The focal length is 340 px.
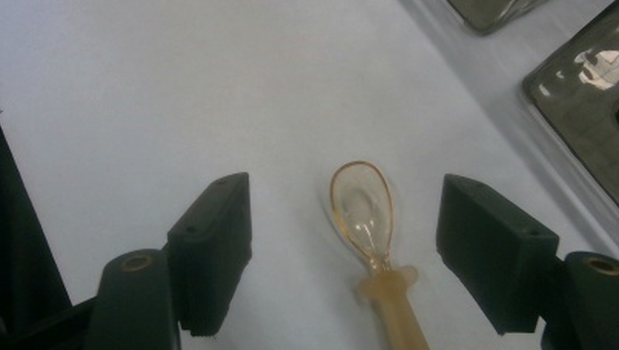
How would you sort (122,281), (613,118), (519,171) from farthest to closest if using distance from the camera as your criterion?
(519,171), (613,118), (122,281)

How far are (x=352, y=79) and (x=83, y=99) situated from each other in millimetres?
140

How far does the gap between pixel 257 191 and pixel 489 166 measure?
0.117 metres

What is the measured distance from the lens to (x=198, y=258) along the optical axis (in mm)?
67

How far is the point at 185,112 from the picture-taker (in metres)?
0.171

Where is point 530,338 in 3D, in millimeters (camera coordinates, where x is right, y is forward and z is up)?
(98, 145, -72)

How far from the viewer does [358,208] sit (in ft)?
0.529

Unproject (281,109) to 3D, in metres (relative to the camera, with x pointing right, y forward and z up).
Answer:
(-0.014, 0.173, 0.034)

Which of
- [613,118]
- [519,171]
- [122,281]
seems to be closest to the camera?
[122,281]

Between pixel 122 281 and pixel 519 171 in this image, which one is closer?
pixel 122 281

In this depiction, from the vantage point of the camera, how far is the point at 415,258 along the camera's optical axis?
156 millimetres

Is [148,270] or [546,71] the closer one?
[148,270]

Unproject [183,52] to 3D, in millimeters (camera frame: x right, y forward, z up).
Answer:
(-68, 180, 66)

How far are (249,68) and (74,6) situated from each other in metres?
0.105

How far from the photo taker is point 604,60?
13.3 cm

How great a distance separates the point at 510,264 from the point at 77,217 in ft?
0.571

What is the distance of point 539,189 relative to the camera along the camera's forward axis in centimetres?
16.5

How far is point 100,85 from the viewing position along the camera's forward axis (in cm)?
17.4

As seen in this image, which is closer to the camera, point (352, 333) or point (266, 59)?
point (352, 333)

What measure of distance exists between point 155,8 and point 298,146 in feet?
0.376

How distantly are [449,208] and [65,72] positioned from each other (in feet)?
0.644

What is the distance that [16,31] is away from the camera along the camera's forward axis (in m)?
0.181

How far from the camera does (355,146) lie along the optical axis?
6.65 inches
